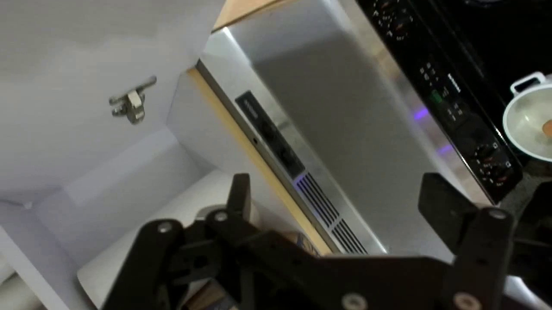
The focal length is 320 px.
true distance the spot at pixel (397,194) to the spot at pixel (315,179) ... 119 millimetres
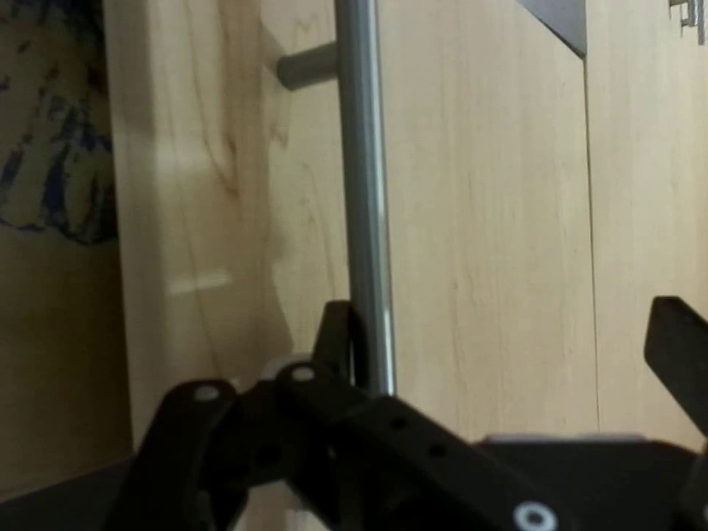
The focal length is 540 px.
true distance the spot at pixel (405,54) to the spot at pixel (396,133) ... 36 millimetres
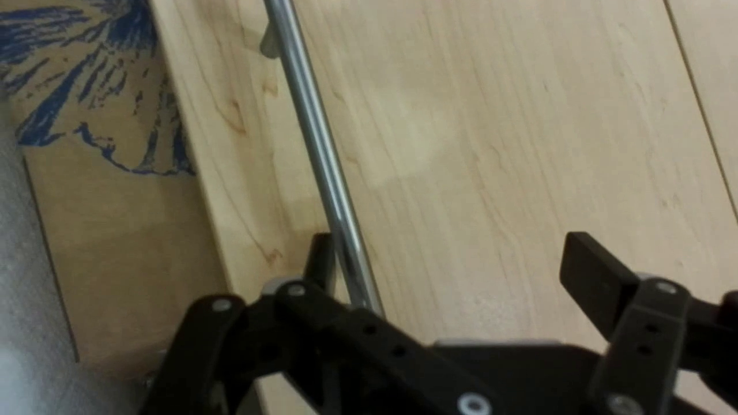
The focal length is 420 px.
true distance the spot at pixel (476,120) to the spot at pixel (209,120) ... 139 millimetres
